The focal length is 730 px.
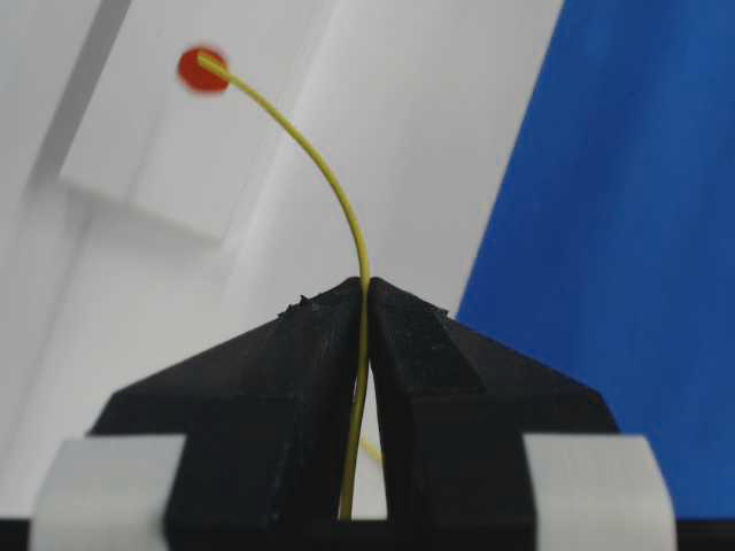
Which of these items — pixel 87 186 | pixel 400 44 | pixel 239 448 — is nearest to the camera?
pixel 239 448

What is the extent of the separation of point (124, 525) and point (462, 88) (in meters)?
0.237

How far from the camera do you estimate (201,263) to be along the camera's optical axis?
9.78 inches

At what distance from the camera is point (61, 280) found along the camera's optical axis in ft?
0.784

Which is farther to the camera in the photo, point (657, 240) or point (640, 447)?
point (657, 240)

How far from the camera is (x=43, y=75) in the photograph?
0.241 meters

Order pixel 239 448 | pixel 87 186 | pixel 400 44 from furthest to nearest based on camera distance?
pixel 400 44 > pixel 87 186 > pixel 239 448

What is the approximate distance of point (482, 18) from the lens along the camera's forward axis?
0.275m

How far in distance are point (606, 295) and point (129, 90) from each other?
0.192 m

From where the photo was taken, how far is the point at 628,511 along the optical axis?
0.205 ft

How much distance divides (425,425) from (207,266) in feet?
0.611

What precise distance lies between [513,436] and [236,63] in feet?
0.634

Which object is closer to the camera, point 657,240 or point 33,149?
point 33,149

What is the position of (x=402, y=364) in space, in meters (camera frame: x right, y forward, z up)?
(0.006, 0.094, -0.012)

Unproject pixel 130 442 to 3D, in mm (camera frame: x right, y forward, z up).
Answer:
(-21, 69, -16)

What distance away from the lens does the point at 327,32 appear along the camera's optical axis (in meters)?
0.263

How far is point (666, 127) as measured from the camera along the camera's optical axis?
29.6 centimetres

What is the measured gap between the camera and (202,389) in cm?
7.8

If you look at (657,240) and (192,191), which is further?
(657,240)

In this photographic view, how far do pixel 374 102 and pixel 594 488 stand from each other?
218 mm

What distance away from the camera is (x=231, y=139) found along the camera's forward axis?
23.6 centimetres

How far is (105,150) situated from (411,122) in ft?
0.355

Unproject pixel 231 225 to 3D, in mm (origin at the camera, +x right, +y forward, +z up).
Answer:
(-42, 252, 15)
